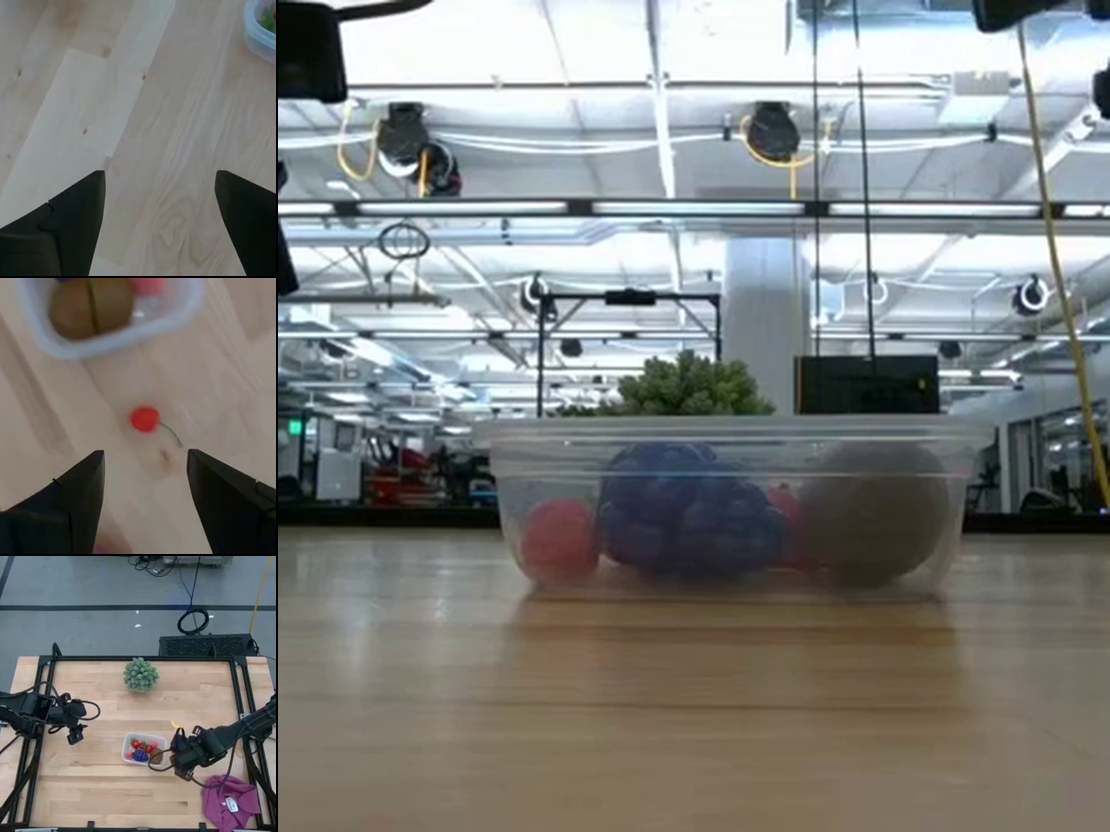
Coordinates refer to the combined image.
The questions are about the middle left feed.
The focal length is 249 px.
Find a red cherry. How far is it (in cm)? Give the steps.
Location: (144, 419)
Edges: (130, 419), (159, 419)
Apparent size = 159 - 130 = 29 px
Actual size ~ 2.6 cm
Distance = focal length * actual size / apparent size = 249 * 2.6 / 29 = 22.3 cm
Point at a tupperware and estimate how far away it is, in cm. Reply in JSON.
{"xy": [105, 338], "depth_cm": 17.1}
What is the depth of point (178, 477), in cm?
23.8
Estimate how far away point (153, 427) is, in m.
0.222
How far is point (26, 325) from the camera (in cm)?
21.9
